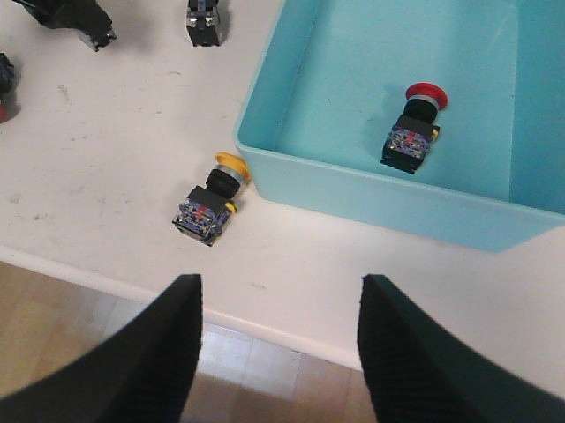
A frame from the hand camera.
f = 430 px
Is the gap between the camera and the surface at (478, 244) smaller than 500 millimetres?
=> Yes
Is the gap between the camera and the surface at (445, 158) smaller than 930 millimetres?
=> Yes
Is the gap between the camera and the surface at (230, 40) smaller than 200 millimetres?
=> No
